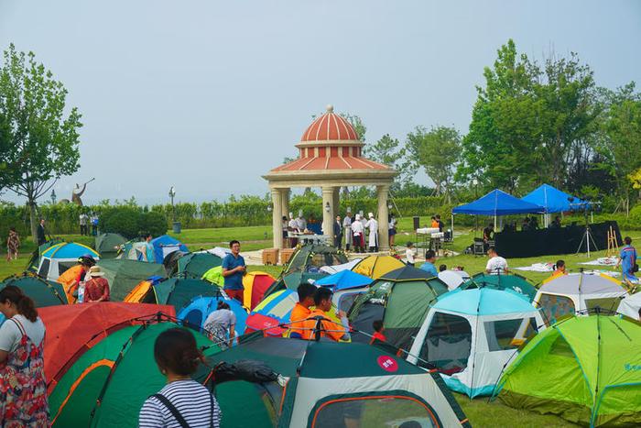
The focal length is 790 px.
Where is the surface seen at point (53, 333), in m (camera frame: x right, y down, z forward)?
(-3.17, 1.41, 9.31)

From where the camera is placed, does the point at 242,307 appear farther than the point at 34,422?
Yes

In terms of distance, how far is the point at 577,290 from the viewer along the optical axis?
13.2 metres

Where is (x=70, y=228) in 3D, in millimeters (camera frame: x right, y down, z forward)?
(-16234, 953, 51094)

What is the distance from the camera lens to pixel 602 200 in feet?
147

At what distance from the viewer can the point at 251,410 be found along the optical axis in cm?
688

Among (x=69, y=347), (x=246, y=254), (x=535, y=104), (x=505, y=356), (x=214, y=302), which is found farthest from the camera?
(x=535, y=104)

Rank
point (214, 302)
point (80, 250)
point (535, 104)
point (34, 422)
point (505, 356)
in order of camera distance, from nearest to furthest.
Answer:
point (34, 422) < point (505, 356) < point (214, 302) < point (80, 250) < point (535, 104)

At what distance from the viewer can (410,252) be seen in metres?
22.9

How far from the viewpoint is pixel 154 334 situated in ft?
27.7

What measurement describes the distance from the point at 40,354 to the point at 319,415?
253cm

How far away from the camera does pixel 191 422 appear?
448 cm

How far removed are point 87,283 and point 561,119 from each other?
38.3 meters

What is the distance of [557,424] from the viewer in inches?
376

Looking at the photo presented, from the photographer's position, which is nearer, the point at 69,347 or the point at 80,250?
the point at 69,347

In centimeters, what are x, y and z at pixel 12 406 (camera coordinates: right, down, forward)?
(-268, 167, 683)

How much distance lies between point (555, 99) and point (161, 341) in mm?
45405

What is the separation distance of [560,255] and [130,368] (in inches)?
921

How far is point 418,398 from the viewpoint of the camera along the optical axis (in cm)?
706

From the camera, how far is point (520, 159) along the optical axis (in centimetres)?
4831

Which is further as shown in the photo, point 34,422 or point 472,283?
point 472,283

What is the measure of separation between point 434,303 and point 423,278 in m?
1.89

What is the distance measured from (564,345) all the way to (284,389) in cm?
474
